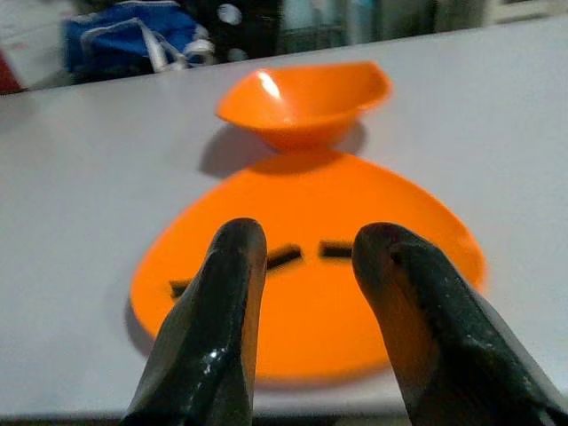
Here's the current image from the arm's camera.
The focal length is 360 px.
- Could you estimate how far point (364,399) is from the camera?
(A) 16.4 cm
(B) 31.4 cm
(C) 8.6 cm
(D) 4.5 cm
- (A) 16.4 cm
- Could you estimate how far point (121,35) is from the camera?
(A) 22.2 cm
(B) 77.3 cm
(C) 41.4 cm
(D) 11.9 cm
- (B) 77.3 cm
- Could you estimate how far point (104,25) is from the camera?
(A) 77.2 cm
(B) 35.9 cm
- (A) 77.2 cm
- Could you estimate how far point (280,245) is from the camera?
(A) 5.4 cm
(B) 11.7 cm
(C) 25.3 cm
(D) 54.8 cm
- (C) 25.3 cm
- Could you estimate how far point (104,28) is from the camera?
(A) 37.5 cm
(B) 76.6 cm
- (B) 76.6 cm
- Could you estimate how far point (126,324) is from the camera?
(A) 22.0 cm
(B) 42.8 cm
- (A) 22.0 cm
